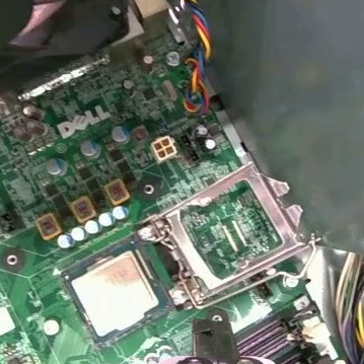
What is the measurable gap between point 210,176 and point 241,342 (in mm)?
86

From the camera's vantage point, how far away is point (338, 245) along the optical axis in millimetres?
170

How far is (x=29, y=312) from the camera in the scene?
197 millimetres

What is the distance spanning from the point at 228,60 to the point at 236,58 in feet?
0.034

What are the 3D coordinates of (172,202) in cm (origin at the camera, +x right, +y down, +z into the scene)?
(-0.5, 1.0, 20.9)

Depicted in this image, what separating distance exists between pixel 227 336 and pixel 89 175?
10.8cm

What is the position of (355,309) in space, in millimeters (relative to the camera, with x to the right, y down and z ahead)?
(88, 65, 200)

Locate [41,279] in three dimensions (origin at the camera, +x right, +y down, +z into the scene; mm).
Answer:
(-69, 48, 199)

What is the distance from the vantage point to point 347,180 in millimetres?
138

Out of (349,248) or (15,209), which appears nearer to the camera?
(349,248)

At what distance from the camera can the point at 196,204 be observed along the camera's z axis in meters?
0.208

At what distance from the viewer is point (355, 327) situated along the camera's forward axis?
0.204m

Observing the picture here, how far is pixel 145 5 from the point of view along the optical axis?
18.6 centimetres

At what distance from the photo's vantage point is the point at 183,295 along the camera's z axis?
204 mm

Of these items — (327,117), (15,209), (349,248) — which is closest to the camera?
(327,117)

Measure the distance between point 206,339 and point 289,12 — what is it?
0.111 m

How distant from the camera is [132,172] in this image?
20.7 cm

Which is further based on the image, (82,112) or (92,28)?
(82,112)

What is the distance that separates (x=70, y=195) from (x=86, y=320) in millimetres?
62

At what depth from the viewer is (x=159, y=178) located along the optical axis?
209 millimetres

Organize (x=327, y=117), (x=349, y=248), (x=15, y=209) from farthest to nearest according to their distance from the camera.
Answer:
(x=15, y=209), (x=349, y=248), (x=327, y=117)

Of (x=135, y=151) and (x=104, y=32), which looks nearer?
(x=104, y=32)

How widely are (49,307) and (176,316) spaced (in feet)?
0.208
